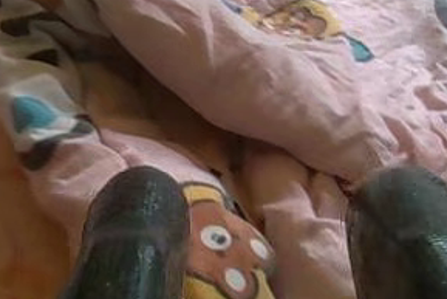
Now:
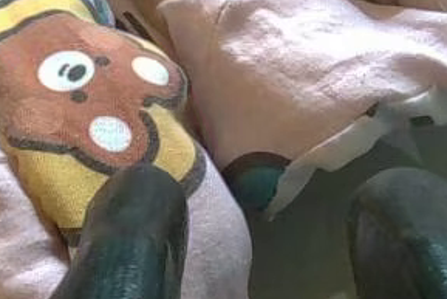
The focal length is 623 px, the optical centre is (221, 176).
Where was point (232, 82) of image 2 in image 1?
[302, 267]
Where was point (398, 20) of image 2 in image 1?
hidden
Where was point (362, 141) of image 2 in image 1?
out of view
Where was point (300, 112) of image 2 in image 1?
[341, 295]
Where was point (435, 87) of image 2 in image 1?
out of view
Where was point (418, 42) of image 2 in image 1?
hidden
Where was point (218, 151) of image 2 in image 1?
out of view
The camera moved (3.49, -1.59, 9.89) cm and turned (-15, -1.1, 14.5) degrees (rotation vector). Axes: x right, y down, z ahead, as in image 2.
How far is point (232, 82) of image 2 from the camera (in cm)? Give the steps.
Match in image 1: (302, 267)
Lens distortion: small
Without the rotation = (302, 267) rotated by (15, 1.1, -14.5) degrees = (314, 80)
Parallax in x = 314 - 232 = 82 px
Pixels from centre = 314 - 221 = 93 px
Depth = (focal length * move right - pixels from centre * move ahead) / parallax = (623 * 3.49 - 93 * 9.89) / 82 = (2174.27 - 919.77) / 82 = 1254.5 / 82 = 15.3 cm
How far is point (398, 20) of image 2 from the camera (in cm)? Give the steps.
Match in image 1: hidden, so can't triangulate
Depth ~ 15.7 cm
